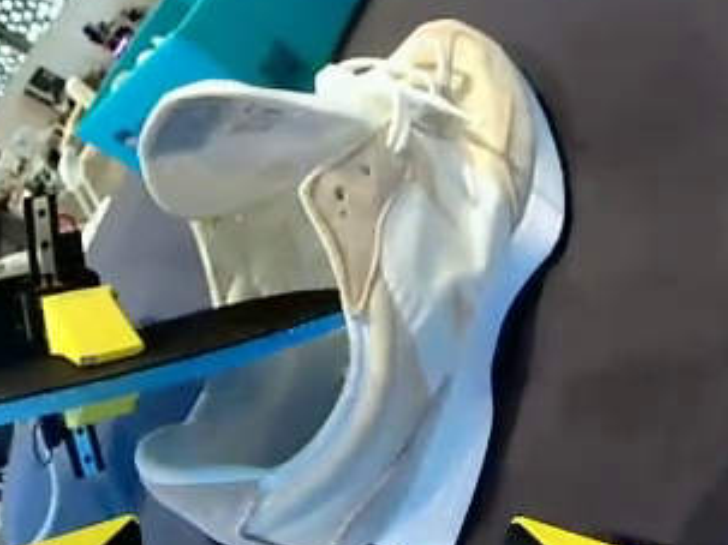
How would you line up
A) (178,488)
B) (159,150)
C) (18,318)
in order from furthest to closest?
(18,318)
(159,150)
(178,488)

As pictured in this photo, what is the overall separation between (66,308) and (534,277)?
0.193m

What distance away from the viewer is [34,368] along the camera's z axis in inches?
5.04

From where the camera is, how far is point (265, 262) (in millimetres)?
193

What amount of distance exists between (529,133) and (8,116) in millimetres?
7600

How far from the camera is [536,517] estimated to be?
0.171 meters

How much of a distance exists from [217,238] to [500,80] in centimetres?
15.0

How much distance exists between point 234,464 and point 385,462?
0.050 meters

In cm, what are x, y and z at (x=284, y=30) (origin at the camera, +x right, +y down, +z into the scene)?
(-6.7, -22.3, 42.0)

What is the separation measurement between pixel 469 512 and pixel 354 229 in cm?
12.6

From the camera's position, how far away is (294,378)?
179 mm

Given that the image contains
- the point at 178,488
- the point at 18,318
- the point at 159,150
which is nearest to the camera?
the point at 178,488

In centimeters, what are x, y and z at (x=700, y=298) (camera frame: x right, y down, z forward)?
(13.2, 0.5, 16.7)

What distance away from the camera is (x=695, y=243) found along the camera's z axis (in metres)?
0.177

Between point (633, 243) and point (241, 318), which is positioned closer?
point (241, 318)

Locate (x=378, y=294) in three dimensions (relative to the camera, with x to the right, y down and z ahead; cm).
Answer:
(0.4, 0.7, 15.5)

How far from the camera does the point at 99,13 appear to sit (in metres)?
5.741

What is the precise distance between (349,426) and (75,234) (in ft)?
0.530

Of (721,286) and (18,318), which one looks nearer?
(721,286)

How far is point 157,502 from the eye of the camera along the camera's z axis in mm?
340

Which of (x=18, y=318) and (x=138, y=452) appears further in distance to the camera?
(x=18, y=318)

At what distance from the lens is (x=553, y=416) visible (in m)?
0.187

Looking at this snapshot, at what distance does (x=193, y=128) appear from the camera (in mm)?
149
